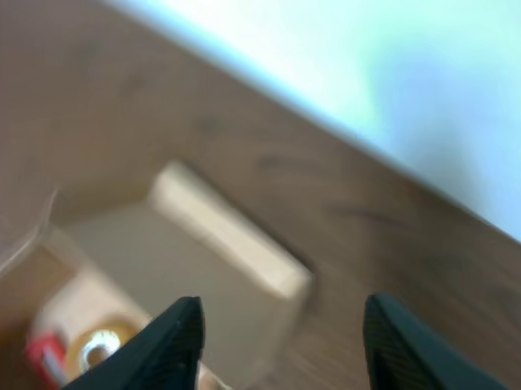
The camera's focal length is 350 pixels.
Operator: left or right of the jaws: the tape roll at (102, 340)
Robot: left
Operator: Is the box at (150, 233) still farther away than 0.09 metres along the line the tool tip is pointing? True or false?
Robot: true
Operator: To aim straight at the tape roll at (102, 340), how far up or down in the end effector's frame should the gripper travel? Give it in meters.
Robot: 0.182 down
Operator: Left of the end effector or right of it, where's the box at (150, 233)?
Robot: left
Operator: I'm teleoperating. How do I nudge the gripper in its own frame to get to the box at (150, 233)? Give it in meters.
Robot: 0.130 left, 0.105 down and 0.221 forward
